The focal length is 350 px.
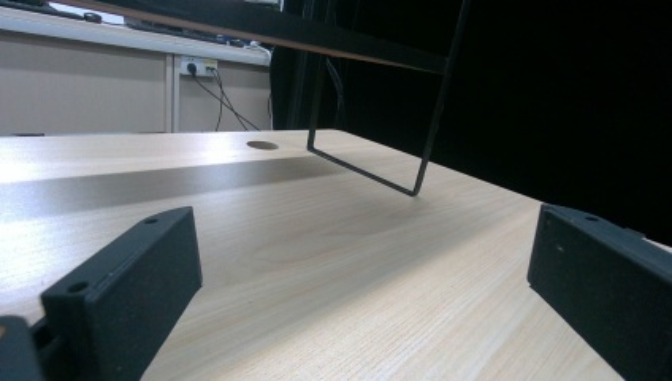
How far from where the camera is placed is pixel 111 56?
1.391 m

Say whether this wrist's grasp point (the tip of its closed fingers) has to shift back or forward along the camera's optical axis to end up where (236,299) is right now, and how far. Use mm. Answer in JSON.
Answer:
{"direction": "forward", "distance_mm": 109}

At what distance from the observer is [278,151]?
562mm

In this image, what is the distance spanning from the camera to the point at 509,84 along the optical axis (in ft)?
3.508

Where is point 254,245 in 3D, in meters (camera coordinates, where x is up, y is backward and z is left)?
(-0.045, -0.288, 0.068)

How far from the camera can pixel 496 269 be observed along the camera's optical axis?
320mm

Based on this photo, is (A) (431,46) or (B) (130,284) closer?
(B) (130,284)

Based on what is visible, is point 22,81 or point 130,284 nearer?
point 130,284

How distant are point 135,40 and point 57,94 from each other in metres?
0.362

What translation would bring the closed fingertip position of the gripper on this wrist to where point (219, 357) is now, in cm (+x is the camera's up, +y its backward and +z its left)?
(-8.0, -6.5, 7.0)

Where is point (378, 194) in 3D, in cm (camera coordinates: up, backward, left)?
(-0.4, -45.5, -5.5)

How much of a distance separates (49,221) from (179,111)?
1534 mm

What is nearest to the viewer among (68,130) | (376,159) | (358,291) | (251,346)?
(251,346)

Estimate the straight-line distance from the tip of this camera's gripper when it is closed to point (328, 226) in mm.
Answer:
234

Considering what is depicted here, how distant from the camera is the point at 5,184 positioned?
12.19 inches

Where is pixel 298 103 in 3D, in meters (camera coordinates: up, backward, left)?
(0.425, -1.684, 0.182)

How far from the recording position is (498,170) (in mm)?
1116

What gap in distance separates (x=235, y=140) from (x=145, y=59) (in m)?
1.209

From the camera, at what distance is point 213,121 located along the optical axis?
1.779 meters

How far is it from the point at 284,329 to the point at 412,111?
3.969 ft

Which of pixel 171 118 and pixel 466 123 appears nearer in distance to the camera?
pixel 466 123

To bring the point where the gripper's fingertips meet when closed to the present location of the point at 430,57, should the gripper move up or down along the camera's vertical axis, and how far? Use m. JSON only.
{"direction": "up", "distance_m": 0.151}

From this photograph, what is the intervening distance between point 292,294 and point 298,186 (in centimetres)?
21.0

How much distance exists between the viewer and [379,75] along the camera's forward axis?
1.393 metres

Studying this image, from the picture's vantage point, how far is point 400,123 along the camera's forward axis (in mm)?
1348

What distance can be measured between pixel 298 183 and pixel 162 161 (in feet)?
0.568

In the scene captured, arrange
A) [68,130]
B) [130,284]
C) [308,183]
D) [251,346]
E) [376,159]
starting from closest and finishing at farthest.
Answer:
[130,284] → [251,346] → [308,183] → [376,159] → [68,130]
